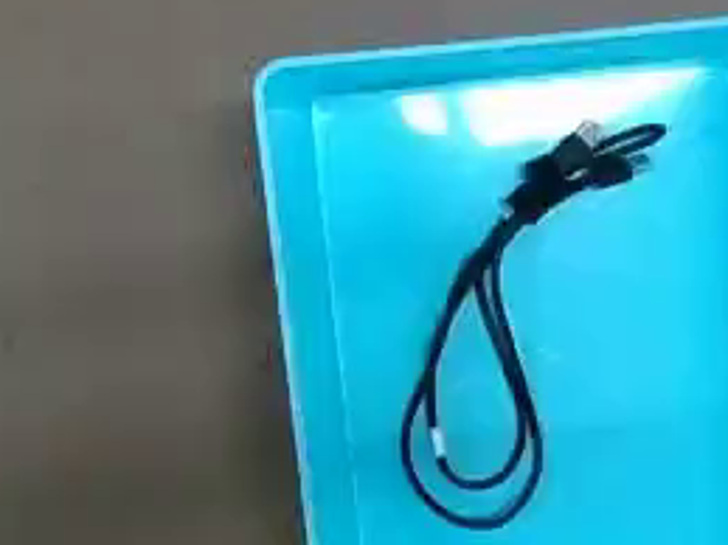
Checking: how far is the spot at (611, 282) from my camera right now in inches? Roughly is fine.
22 in
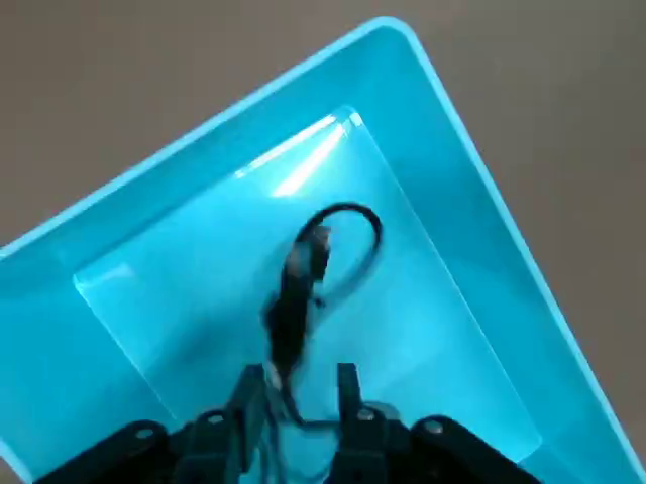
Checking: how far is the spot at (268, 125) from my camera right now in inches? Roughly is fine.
8 in
